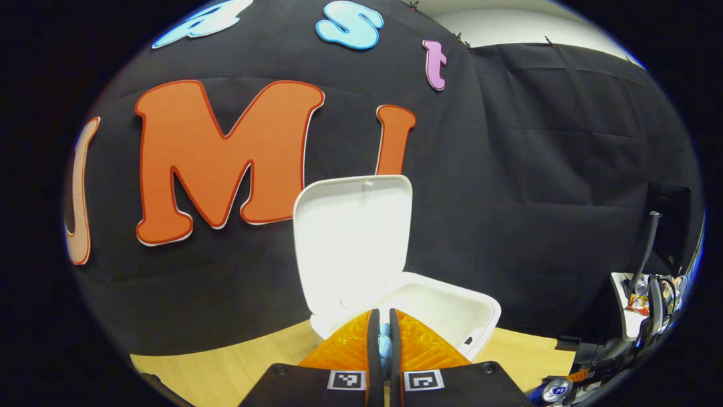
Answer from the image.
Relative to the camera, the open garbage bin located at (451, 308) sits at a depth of 0.32 meters.
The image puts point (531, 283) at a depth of 0.59 meters.
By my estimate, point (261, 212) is 0.41 meters from the camera.
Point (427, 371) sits 0.06 meters from the camera.
